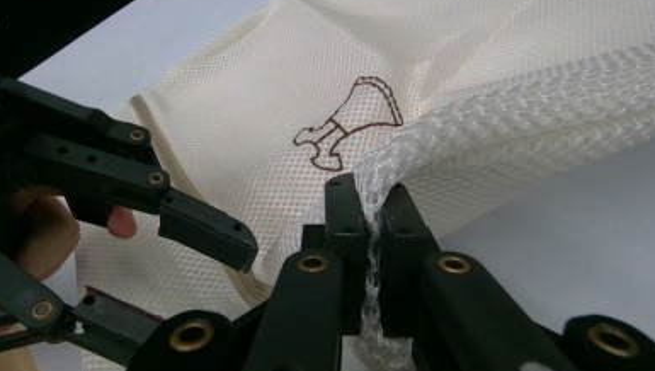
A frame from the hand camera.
closest to cam between the spot at [499, 249] and the brown logo at [349, 123]?
the spot at [499, 249]
What's the camera depth reading for the spot at [278, 154]?
24.8 centimetres
depth of the spot at [244, 353]
6.2 centimetres
What's the depth of the spot at [150, 164] in this frame?
16.6 centimetres
